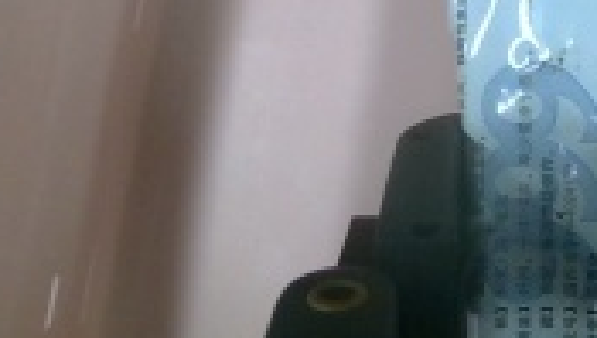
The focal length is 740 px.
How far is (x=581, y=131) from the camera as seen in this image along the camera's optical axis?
0.302 feet

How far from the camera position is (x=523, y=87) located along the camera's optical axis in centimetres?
9.3

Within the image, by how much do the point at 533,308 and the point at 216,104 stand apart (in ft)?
0.536

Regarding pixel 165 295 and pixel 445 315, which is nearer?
pixel 445 315

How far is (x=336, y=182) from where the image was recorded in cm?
24.4

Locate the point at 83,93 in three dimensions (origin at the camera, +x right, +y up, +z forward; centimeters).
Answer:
(-6.0, 2.2, 23.1)

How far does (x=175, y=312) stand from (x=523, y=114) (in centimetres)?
17.4

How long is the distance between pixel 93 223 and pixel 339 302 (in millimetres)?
181

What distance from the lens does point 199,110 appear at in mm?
246

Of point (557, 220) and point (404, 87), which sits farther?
point (404, 87)

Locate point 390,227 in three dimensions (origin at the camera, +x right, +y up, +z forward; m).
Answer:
(0.010, -0.006, 0.079)

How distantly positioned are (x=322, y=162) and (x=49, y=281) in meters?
0.085

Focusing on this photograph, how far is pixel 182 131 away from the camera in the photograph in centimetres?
24.6

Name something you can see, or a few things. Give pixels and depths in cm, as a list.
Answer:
- tube [547, 42]: 9.1 cm
- box [86, 63]: 22.8 cm

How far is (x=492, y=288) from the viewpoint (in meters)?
0.099

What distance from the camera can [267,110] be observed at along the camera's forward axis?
0.805 feet

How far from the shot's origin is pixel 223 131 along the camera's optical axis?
24.6 centimetres

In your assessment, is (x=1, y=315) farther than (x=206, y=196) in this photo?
No
